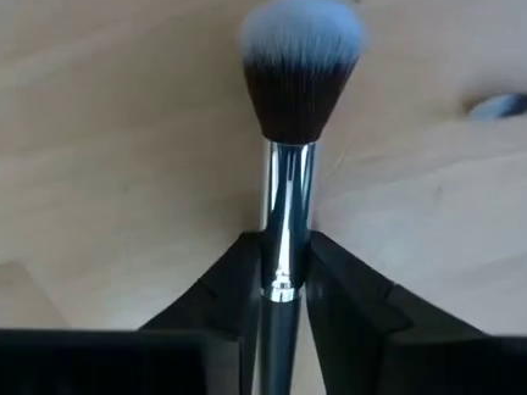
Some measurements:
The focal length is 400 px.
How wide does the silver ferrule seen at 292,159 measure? 1.1 centimeters.
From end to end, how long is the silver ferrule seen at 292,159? 3.7 centimeters.
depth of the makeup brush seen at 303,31 7.5 centimeters.
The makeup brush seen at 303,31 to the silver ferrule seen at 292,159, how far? 2.6 centimeters.
